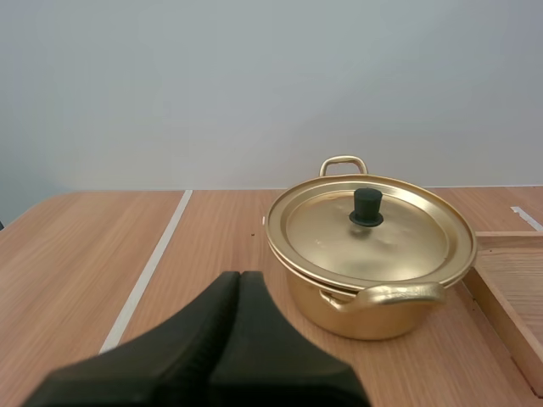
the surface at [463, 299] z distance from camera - 0.30 meters.
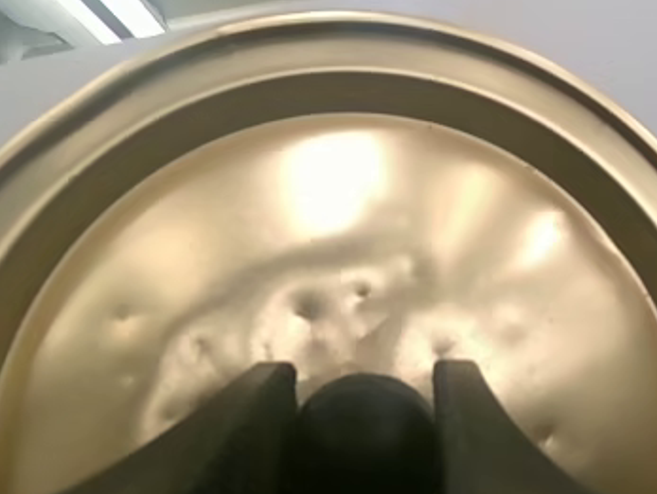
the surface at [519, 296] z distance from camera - 0.14 meters.
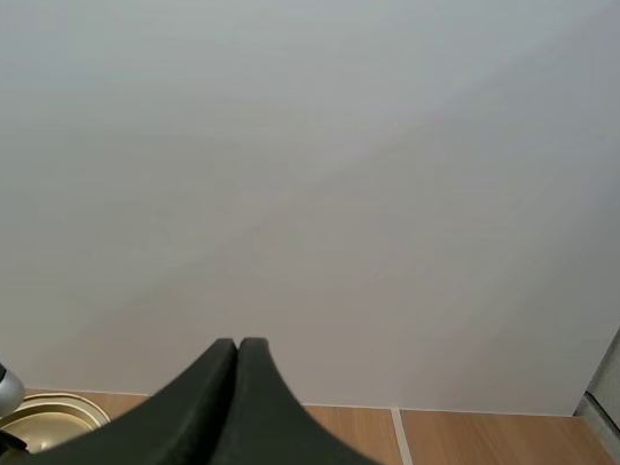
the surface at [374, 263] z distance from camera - 0.52 meters.
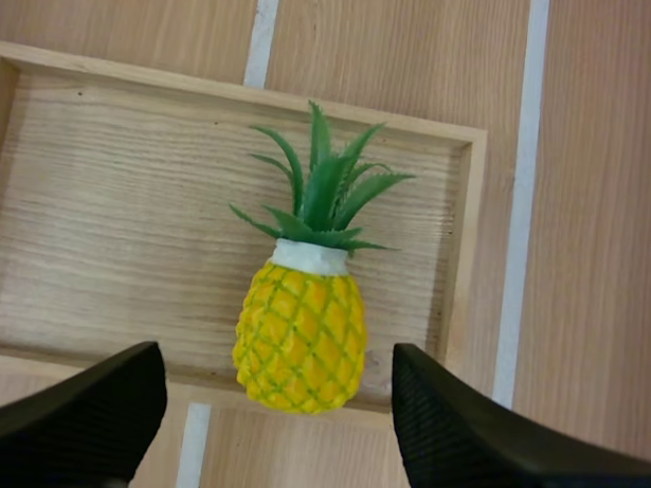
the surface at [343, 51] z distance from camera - 0.24 meters.
